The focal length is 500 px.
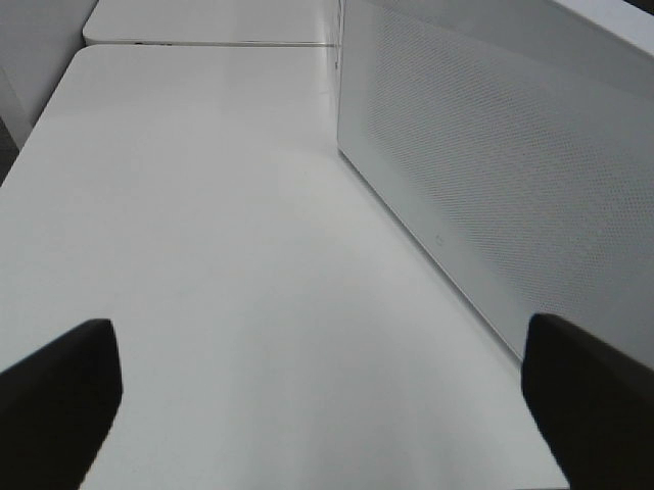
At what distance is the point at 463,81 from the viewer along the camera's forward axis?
13.05 inches

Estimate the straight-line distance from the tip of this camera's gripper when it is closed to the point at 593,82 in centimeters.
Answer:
20.7

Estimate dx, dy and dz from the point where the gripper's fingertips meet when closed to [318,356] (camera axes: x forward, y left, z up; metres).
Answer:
(0.275, 0.005, -0.074)

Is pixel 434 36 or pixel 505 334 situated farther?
pixel 505 334

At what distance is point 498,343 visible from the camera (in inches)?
15.96

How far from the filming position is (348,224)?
19.15 inches

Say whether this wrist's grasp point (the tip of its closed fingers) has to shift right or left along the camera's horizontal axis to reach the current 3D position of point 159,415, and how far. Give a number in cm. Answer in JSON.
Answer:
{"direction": "left", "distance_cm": 11.8}

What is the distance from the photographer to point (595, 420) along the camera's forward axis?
95 mm

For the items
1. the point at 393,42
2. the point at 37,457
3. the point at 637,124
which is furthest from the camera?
the point at 393,42

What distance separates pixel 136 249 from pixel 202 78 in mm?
278

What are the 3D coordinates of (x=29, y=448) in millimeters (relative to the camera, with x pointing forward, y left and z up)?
(86, 50, -38)

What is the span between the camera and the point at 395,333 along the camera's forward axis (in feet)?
1.345

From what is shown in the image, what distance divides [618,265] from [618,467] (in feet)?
0.694

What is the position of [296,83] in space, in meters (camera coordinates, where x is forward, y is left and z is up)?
(0.641, 0.036, 0.177)

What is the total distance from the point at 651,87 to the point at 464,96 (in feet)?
0.416

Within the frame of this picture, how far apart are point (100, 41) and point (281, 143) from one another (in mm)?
336

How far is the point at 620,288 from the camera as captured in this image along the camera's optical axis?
27.4cm

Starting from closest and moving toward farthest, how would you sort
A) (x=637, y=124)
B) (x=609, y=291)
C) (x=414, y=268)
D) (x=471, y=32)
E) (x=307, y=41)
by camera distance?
(x=637, y=124) < (x=609, y=291) < (x=471, y=32) < (x=414, y=268) < (x=307, y=41)

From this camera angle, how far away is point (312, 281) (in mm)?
443

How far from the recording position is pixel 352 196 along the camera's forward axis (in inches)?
20.11

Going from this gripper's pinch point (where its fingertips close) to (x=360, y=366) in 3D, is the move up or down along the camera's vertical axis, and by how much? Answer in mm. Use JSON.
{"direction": "down", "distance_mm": 80}

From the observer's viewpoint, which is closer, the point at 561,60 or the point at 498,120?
the point at 561,60

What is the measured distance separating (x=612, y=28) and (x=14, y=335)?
45.2cm

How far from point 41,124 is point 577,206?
564 millimetres

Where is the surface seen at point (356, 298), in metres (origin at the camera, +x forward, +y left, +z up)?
(0.432, -0.027, -0.065)

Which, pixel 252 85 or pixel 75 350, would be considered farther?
pixel 252 85

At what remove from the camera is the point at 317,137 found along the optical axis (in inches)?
22.48
